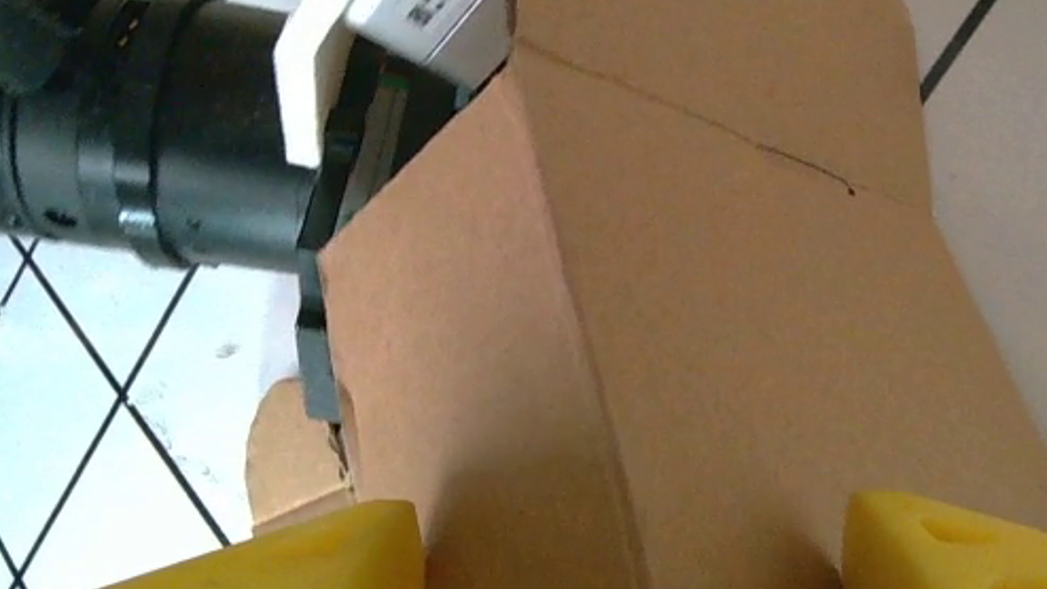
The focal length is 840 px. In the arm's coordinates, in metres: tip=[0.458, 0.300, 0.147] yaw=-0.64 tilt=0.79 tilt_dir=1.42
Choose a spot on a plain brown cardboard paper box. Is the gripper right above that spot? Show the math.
Plain brown cardboard paper box: at (655, 314)
Spot straight below the gripper: (628, 537)
Gap right in the picture ≈ 0.005 m
Gap up in the picture ≈ 0.025 m
Picture right, in the arm's axes = (cos(yaw), sin(yaw)) = (cos(-0.64), sin(-0.64)) = (0.802, -0.597)
Picture up, in the arm's axes = (-sin(yaw), cos(yaw)) = (0.597, 0.802)
Move = gap right × picture right + gap up × picture up = 0.005 × (0.802, -0.597) + 0.025 × (0.597, 0.802) = (0.019, 0.017) m
Target = tip + move = (0.458, 0.300) + (0.019, 0.017) = (0.477, 0.317) m
Length of the move = √(0.019² + 0.017²) = 0.025 m
Lined up (within 0.02 m)? 0.025 ≥ 0.02, so no
